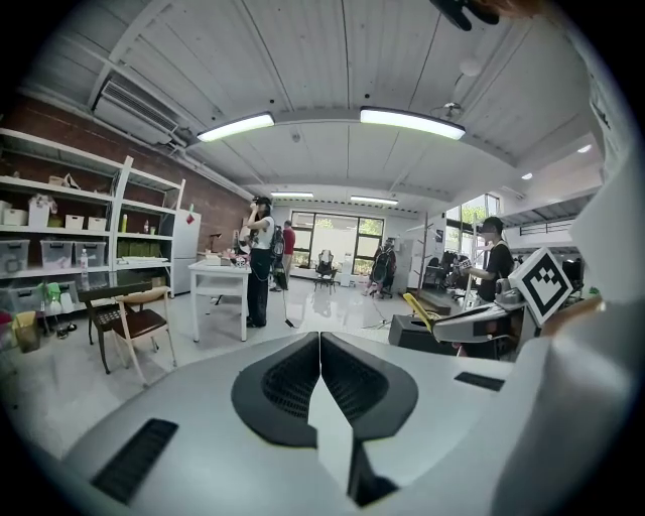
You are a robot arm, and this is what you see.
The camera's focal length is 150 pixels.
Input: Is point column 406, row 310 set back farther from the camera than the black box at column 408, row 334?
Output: Yes.
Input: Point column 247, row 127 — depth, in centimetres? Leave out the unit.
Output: 144.0
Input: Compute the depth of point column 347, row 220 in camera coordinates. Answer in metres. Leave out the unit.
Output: 4.708
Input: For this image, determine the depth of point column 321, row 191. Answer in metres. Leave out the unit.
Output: 4.245
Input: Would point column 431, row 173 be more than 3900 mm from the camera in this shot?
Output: No.
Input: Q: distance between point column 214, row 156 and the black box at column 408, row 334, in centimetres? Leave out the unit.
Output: 414.3
